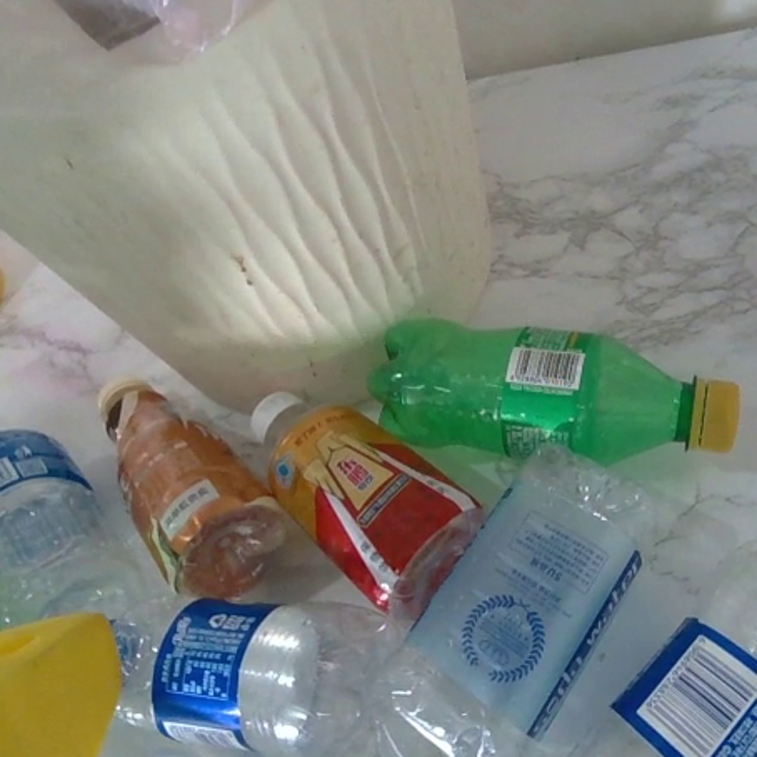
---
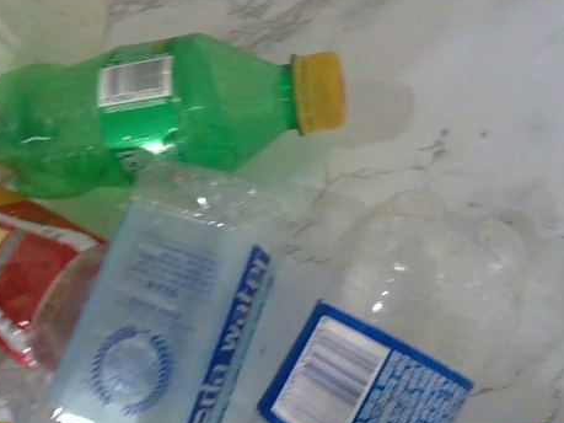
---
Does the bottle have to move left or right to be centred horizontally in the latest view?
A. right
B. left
A.
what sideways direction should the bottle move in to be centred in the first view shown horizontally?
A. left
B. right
A.
